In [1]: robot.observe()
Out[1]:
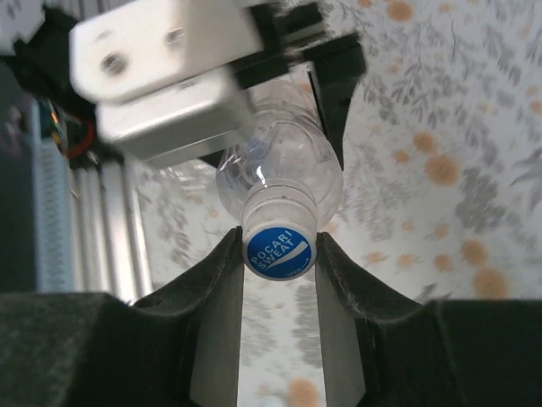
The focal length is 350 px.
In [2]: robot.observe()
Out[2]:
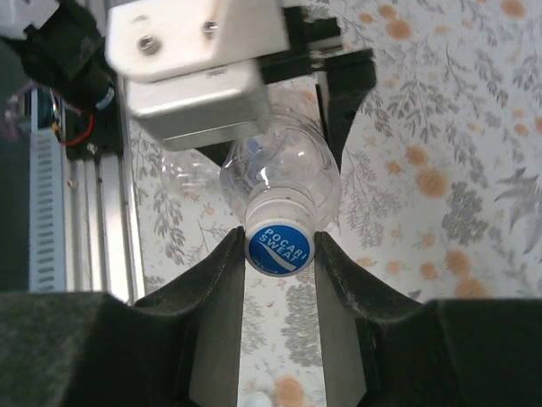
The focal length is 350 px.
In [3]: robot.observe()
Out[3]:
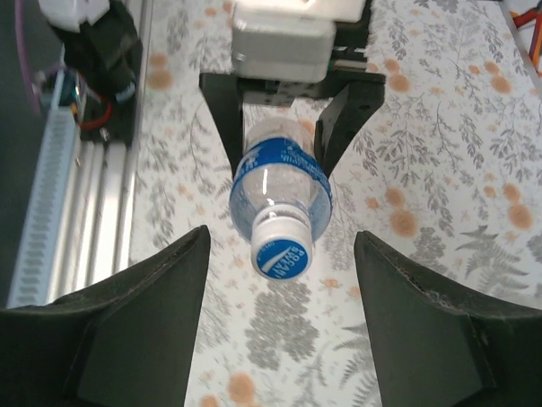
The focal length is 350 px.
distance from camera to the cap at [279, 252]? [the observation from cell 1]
That's 11.5 cm.
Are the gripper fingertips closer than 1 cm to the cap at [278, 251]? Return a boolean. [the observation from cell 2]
False
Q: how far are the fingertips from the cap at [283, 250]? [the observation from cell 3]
It's 1.7 cm.
